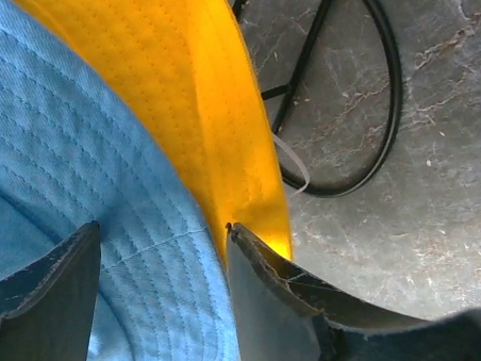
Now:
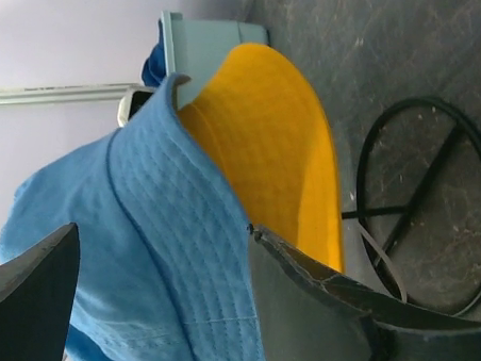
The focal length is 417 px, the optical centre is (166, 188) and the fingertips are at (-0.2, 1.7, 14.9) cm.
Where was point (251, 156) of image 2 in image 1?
[117, 40]
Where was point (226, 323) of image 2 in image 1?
[142, 254]
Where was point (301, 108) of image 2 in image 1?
out of view
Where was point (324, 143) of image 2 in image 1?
[212, 0]
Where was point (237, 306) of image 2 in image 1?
[151, 231]
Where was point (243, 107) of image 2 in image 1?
out of view
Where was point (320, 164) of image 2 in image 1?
[215, 30]
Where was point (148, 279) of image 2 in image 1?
[27, 243]
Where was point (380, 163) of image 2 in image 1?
[249, 45]
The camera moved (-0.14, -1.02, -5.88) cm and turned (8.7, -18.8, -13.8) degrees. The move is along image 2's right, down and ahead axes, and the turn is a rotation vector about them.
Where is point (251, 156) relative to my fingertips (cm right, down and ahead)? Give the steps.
Match in image 1: (117, 40)
Lens distortion: small
Without the rotation = (117, 40) rotated by (-8.7, 18.8, 13.8) degrees = (283, 114)
Parallax in y = 114 - 156 = -42 px
Pixels from centre = 114 - 188 = -74 px
Depth = (focal length × move down - pixels from centre × move ahead) / parallax = (417 × (-1.02) - (-74) × (-5.88)) / (-42) = (-425.34 - 435.12) / (-42) = -860.46 / (-42) = 20.5 cm
Right of the camera = (x - centre x) × depth / focal length = (251 - 166) × 20.5 / 417 = 4.2 cm
Down from the camera = (y - centre y) × depth / focal length = (156 - 188) × 20.5 / 417 = -1.6 cm
Offset = (right, down, depth) - fingertips = (4.2, -1.6, 20.5) - (-0.2, 1.7, 14.9) = (4.4, -3.3, 5.6) cm
Between the fingers? no
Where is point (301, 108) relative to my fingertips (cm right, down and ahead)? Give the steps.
Match in image 1: out of view, so can't triangulate
Depth ≈ 19.8 cm
Right of the camera = (x - centre x) × depth / focal length = (301 - 166) × 19.8 / 417 = 6.4 cm
Down from the camera = (y - centre y) × depth / focal length = (108 - 188) × 19.8 / 417 = -3.8 cm
Offset = (right, down, depth) - fingertips = (6.4, -3.8, 19.8) - (-0.2, 1.7, 14.9) = (6.6, -5.5, 4.9) cm
Between the fingers? no
